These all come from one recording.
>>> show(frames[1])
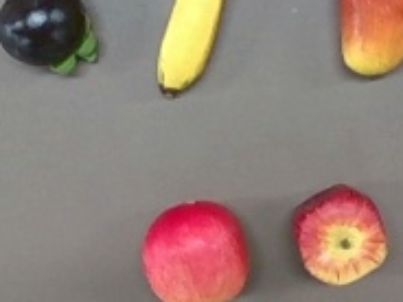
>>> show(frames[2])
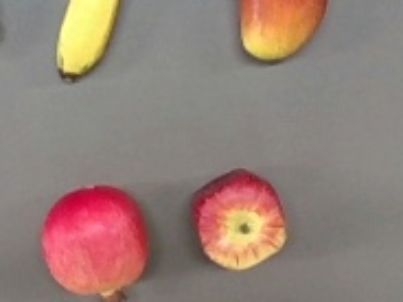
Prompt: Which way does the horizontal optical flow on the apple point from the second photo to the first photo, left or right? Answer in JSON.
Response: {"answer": "right"}

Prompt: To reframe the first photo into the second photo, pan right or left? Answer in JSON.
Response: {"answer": "right"}

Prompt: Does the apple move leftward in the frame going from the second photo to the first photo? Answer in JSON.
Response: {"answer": "no"}

